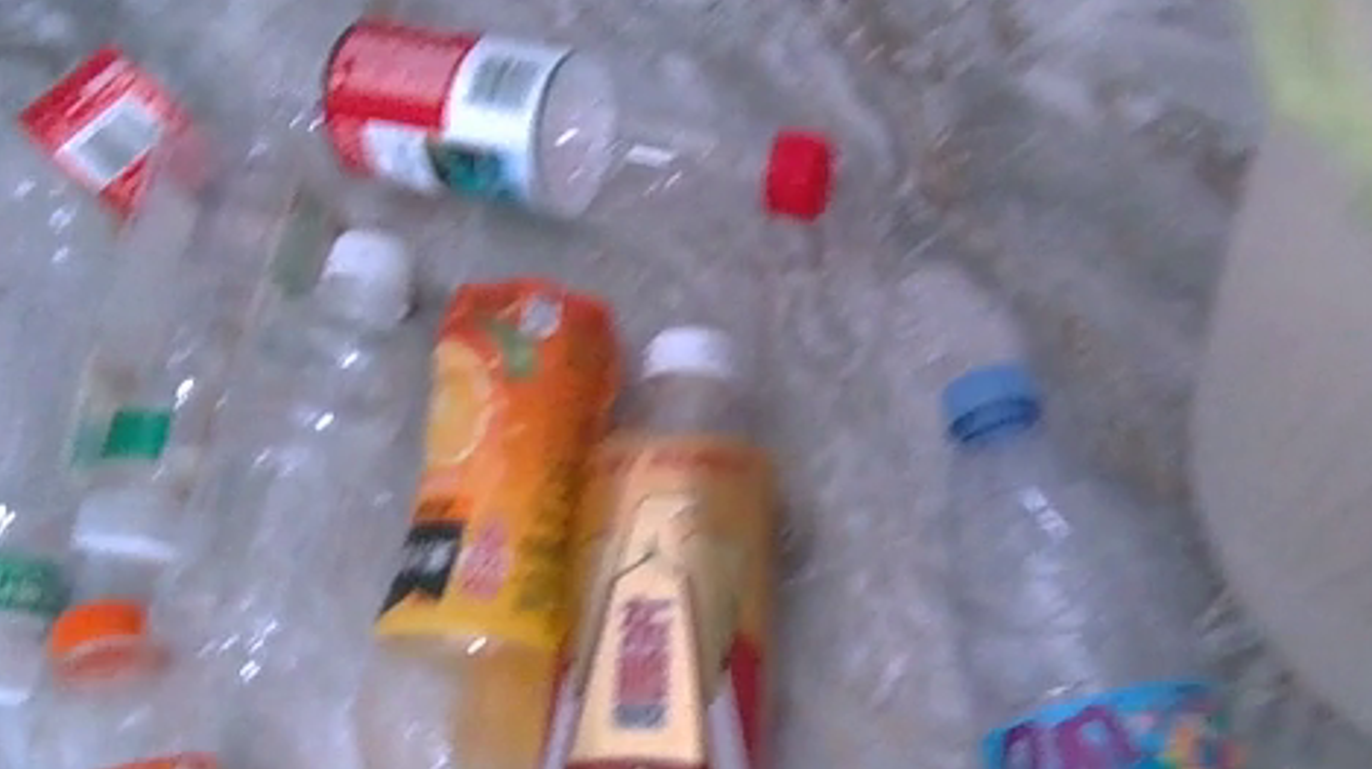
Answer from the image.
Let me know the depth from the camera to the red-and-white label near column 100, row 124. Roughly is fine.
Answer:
0.44 m
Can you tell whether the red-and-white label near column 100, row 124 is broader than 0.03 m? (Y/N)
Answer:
Y
